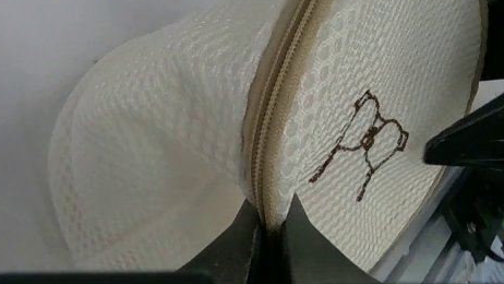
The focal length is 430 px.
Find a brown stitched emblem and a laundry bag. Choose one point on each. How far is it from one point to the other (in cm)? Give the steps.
Brown stitched emblem: pixel (355, 138), depth ≈ 16.1 cm
Laundry bag: pixel (309, 87), depth ≈ 11.6 cm
Gap across the image ≈ 2.4 cm
Depth gap = 16.1 - 11.6 = 4.5 cm
Distance = √(gap across the image² + depth gap²) = √(2.4² + 4.5²) = 5.1 cm
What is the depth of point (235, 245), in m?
0.095
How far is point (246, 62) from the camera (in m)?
0.111
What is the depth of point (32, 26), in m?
0.225
